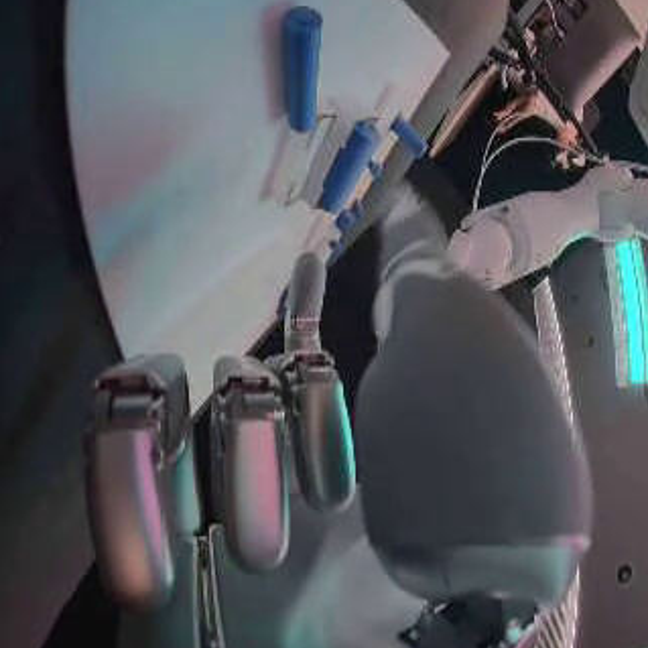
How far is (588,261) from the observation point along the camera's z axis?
1.62 meters

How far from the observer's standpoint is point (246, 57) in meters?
0.08

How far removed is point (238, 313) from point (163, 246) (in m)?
0.16

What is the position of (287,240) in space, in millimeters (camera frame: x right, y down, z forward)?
(-35, -63, 255)

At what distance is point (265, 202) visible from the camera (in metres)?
0.17

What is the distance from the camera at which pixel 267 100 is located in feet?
0.34

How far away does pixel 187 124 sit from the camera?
8.1 centimetres

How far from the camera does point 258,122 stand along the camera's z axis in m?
0.11

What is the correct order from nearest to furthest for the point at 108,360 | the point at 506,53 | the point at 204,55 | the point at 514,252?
the point at 204,55
the point at 108,360
the point at 514,252
the point at 506,53

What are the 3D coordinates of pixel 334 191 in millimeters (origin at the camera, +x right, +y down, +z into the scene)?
(7, -77, 189)

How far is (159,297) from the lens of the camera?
130mm

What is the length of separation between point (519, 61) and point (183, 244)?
0.97 meters

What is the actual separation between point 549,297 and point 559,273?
0.922 ft

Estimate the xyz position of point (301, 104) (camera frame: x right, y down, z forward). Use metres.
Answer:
(-0.011, -0.078, 0.107)

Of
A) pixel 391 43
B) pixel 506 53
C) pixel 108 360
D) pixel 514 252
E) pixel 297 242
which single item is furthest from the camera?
pixel 506 53

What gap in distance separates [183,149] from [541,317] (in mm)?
2661

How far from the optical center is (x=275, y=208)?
187 millimetres

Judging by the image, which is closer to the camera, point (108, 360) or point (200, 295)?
point (108, 360)

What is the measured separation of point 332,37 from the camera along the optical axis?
104mm

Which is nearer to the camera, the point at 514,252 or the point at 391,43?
the point at 391,43

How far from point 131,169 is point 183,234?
0.158 ft

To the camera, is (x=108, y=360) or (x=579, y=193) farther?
(x=579, y=193)

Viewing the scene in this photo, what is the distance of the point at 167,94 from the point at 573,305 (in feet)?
8.64
